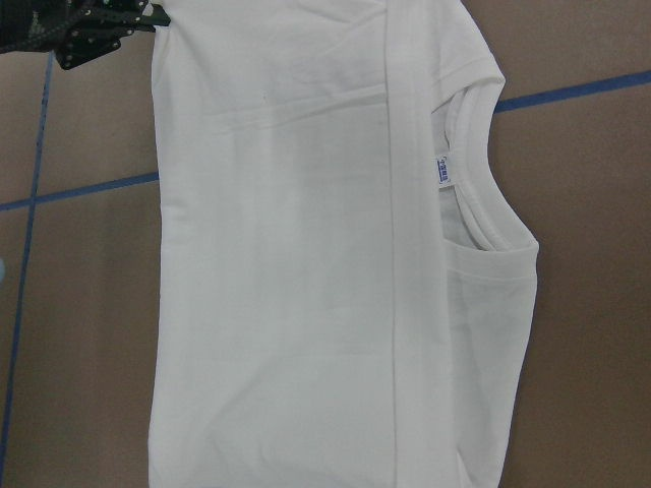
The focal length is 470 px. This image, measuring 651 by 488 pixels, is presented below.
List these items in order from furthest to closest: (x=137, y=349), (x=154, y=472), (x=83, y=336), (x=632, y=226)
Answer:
(x=83, y=336), (x=137, y=349), (x=154, y=472), (x=632, y=226)

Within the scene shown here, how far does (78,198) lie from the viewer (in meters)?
0.57

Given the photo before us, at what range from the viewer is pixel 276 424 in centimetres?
40.7

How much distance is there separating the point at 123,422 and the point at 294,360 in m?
0.21

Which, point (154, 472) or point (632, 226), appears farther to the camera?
point (154, 472)

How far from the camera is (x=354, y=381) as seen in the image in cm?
38.5

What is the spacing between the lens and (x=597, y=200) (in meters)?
0.35

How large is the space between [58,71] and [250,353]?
1.607 ft

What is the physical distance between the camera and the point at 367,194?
1.374ft

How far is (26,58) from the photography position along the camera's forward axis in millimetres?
673

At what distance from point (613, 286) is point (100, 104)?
1.926ft

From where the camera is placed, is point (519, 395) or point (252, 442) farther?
point (252, 442)

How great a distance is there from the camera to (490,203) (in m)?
0.38

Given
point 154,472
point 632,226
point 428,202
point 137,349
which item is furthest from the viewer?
point 137,349

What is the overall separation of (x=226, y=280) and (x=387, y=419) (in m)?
0.20

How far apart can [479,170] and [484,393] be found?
0.17 meters

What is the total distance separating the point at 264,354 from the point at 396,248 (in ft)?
0.50

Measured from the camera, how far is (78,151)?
58.7 centimetres

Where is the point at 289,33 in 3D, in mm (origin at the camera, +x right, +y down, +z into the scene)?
(-38, -213, 479)

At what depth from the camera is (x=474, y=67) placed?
404 millimetres

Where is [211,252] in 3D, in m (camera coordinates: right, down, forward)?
(-0.116, 0.010, 0.472)

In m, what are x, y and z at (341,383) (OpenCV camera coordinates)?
(0.012, 0.117, 0.389)
